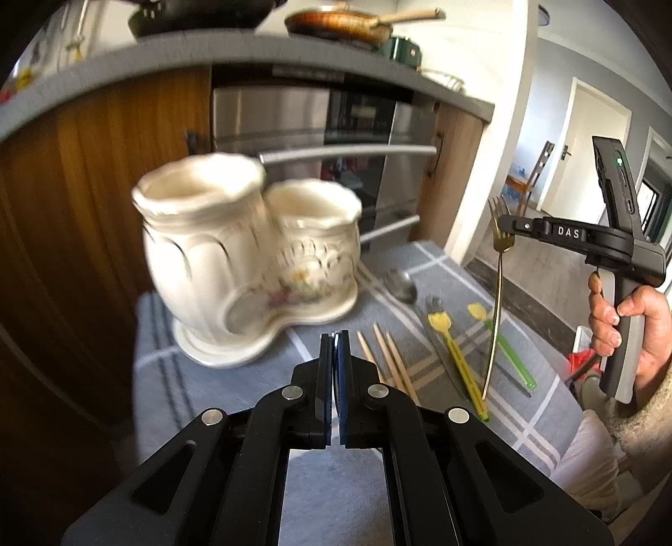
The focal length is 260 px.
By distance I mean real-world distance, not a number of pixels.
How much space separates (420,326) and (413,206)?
58.4 centimetres

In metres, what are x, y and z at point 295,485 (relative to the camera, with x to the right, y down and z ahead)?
(-0.029, 0.147, 0.138)

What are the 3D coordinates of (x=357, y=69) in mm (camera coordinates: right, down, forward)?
(35, -350, 330)

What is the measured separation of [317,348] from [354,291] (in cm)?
7.0

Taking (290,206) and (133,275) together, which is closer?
(290,206)

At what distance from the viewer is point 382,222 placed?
2.291ft

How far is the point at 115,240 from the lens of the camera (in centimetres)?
26.4

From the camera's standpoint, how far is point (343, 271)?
206 millimetres

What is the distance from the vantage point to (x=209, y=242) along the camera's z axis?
0.13m

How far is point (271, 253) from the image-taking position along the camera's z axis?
6.50 inches

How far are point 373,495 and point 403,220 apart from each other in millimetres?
658

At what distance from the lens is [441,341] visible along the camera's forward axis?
0.26 m

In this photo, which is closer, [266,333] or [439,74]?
[266,333]

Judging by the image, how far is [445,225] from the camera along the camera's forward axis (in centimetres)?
106.7

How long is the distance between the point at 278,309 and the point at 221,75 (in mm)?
340

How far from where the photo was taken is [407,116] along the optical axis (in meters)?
0.52

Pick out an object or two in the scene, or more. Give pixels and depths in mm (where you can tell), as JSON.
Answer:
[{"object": "cream two-cup holder", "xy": [248, 261], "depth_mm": 146}, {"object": "steel spoon", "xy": [399, 286], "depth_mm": 296}, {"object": "gold fork", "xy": [497, 295]}, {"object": "yellow utensil", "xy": [457, 354], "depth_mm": 238}, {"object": "cloth", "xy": [336, 483], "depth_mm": 143}]

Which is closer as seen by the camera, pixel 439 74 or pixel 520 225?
pixel 520 225
